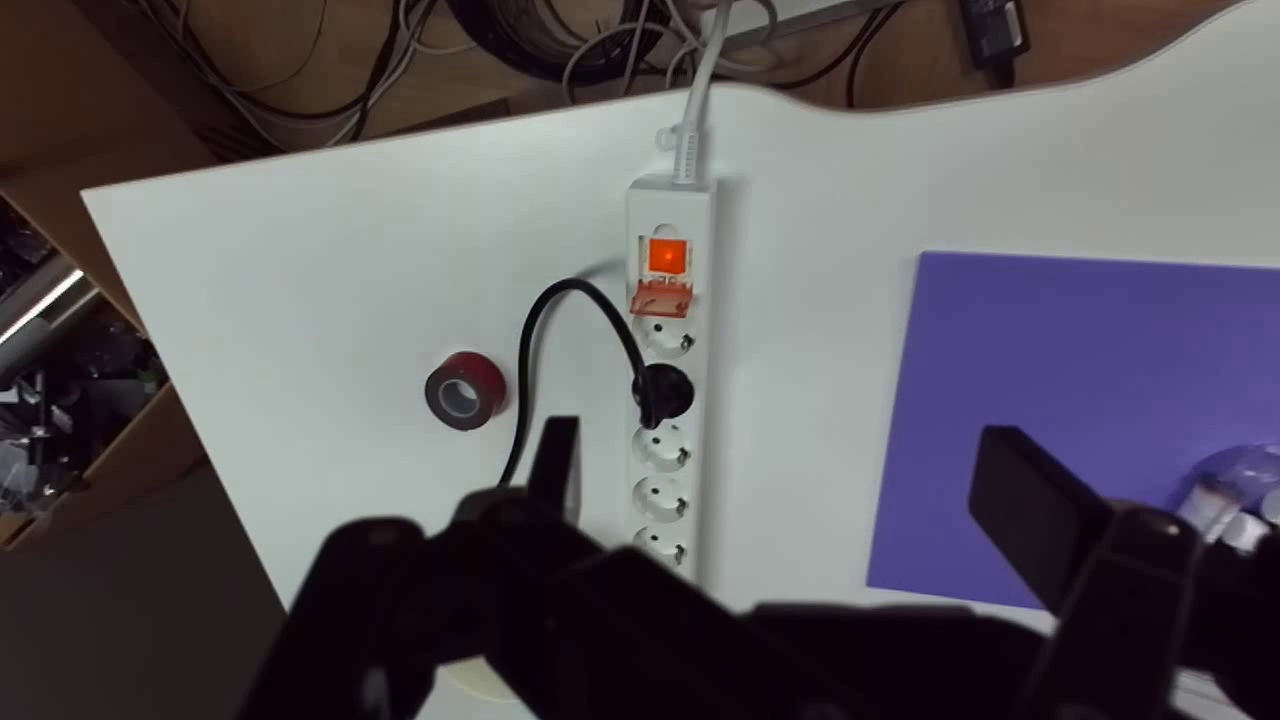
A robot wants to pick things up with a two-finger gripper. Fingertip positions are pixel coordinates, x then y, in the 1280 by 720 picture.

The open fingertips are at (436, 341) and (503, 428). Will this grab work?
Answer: Yes

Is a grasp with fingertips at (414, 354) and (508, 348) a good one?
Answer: No

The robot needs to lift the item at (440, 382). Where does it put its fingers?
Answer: [[430, 353], [508, 420]]

